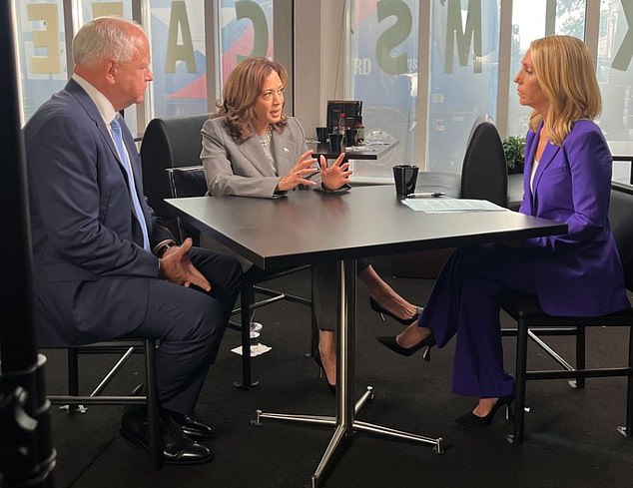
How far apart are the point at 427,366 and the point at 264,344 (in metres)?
0.72

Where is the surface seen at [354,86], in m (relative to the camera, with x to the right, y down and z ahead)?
(0.27, -1.11, 5.32)

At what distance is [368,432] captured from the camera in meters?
2.33

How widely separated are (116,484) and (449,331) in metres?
1.17

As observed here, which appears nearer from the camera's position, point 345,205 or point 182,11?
point 345,205

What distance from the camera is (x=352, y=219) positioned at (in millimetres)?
2104

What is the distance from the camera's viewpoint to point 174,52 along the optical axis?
5.69 metres

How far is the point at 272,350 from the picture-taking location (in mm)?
3205

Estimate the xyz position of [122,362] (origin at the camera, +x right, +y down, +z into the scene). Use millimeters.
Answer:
(-636, 389, 2473)

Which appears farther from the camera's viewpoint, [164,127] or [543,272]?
[164,127]

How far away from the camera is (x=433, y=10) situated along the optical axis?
16.6ft

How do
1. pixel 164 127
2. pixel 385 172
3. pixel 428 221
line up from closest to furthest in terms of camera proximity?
pixel 428 221
pixel 164 127
pixel 385 172

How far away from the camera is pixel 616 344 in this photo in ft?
10.7

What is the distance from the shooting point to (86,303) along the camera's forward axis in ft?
6.74

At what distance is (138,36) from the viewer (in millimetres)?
2260

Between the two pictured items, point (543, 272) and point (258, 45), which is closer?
point (543, 272)

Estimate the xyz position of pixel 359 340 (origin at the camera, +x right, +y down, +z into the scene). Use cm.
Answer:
(19, 43, 333)

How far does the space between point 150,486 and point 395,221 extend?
3.28 ft

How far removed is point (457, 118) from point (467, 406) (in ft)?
9.87

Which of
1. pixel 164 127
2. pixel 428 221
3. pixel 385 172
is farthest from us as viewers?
pixel 385 172

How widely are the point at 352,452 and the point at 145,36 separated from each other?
1.41 meters

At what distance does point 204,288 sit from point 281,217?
34cm

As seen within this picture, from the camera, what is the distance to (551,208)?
2.35m
